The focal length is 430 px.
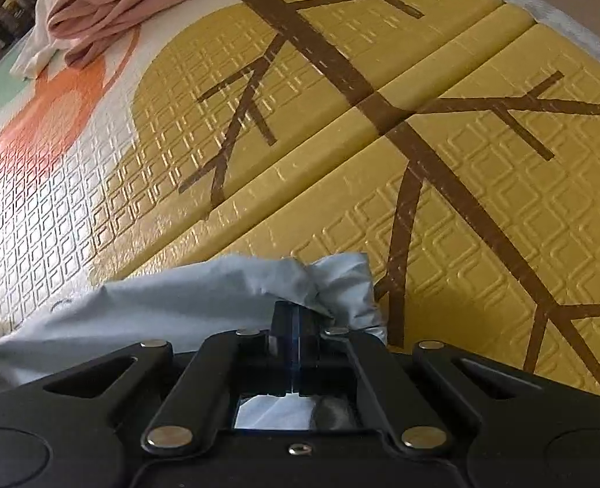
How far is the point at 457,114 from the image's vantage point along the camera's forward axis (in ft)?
0.598

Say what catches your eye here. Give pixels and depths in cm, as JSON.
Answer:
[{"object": "blue garment", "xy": [186, 306], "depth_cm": 15.5}]

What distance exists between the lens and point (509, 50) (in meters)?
0.183

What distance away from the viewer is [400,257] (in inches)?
6.66

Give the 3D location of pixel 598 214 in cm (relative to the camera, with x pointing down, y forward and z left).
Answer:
(-0.9, 14.1, -11.8)

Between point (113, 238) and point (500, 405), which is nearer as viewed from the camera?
point (500, 405)

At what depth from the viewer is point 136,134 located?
0.880 ft

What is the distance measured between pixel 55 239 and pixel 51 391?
9.39 inches

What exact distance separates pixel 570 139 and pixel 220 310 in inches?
6.28

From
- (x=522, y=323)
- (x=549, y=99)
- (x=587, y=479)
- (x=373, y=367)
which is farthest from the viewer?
(x=549, y=99)

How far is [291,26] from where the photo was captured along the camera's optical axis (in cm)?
24.9

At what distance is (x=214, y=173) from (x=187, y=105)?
0.208 feet

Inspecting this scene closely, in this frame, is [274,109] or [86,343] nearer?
[86,343]

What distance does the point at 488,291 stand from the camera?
150 mm

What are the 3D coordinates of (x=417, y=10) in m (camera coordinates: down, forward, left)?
(-0.133, 0.216, -0.068)

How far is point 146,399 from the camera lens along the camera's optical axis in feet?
0.229

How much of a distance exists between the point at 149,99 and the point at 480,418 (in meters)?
0.287

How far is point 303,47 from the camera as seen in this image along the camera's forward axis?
0.779 feet
